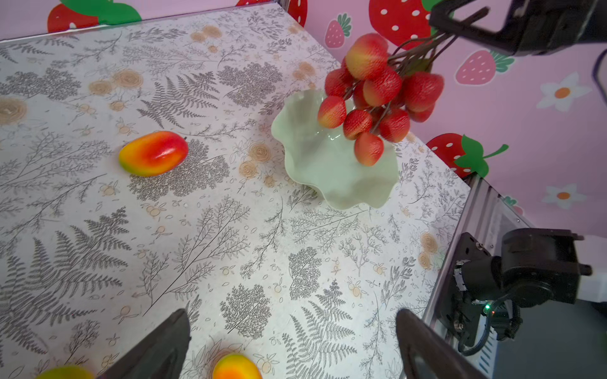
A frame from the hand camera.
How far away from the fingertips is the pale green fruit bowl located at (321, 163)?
12.6 inches
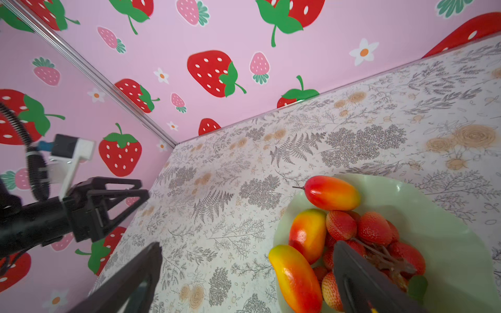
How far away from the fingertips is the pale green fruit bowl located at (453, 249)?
9.5 inches
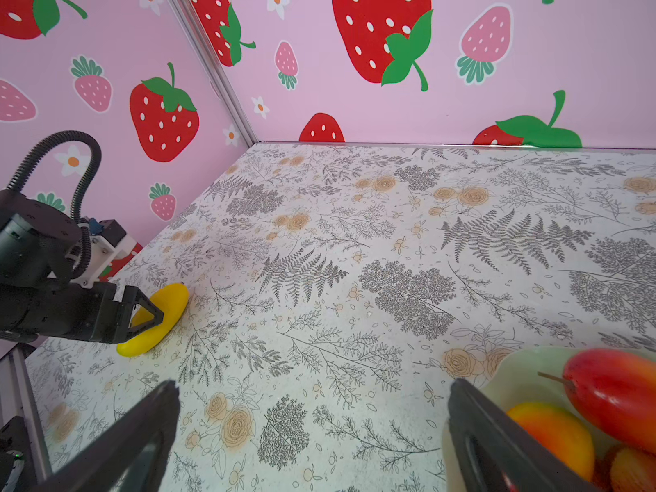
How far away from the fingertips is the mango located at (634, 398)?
7.4 inches
